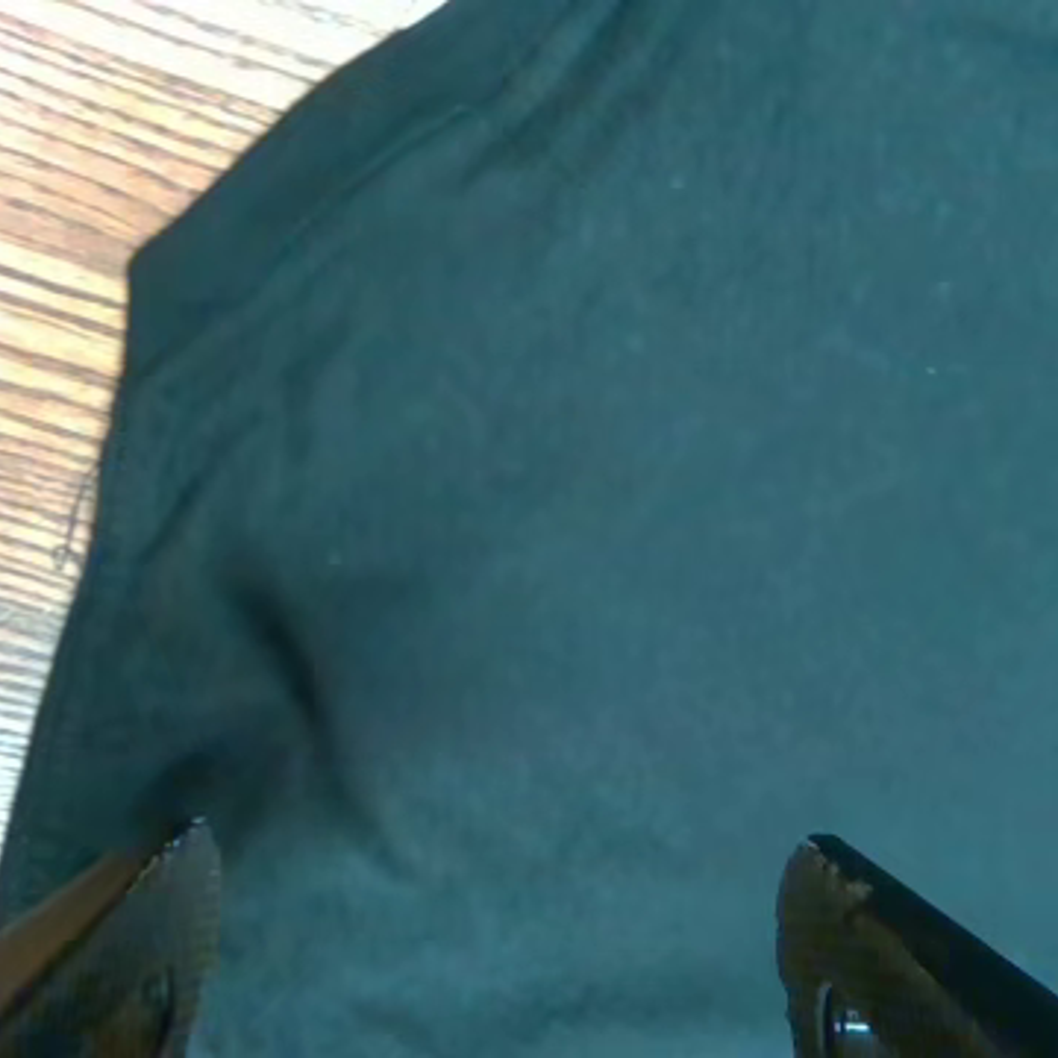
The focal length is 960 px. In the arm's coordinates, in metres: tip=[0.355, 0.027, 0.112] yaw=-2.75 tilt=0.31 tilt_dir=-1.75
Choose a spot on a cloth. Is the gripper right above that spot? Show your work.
Cloth: pixel (774, 451)
Spot straight below the gripper: (409, 576)
Gap right in the picture ≈ 0.084 m
Gap up in the picture ≈ 0.028 m
Picture right, in the arm's axes = (cos(yaw), sin(yaw)) = (cos(-2.75), sin(-2.75)) = (-0.924, -0.382)
Picture up, in the arm's axes = (-sin(yaw), cos(yaw)) = (0.382, -0.924)
Move = gap right × picture right + gap up × picture up = 0.084 × (-0.924, -0.382) + 0.028 × (0.382, -0.924) = (-0.067, -0.058) m
New position = tip + move = (0.355, 0.027) + (-0.067, -0.058) = (0.288, -0.031) m
Length of the move = √((-0.067)² + (-0.058)²) = 0.089 m
Lined up (within 0.02 m)? 0.089 ≥ 0.02, so no
